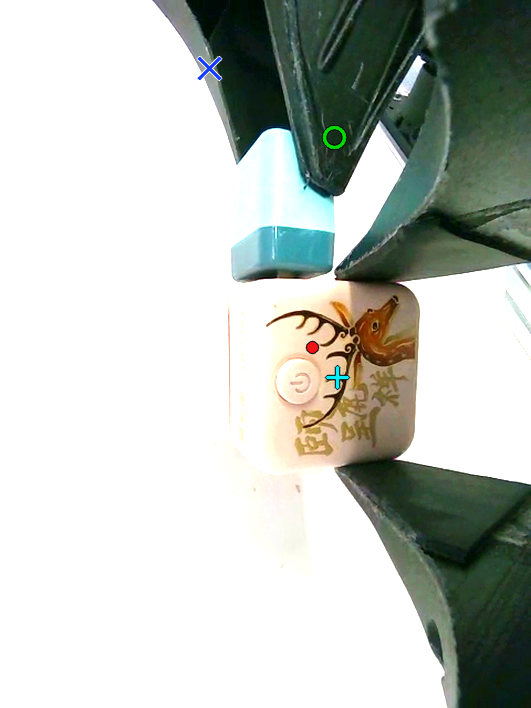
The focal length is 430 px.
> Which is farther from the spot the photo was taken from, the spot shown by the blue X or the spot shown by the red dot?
the spot shown by the blue X
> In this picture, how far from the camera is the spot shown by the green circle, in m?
0.132 m
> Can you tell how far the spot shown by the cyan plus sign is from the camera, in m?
0.124 m
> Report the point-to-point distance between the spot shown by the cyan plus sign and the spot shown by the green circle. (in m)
0.074 m
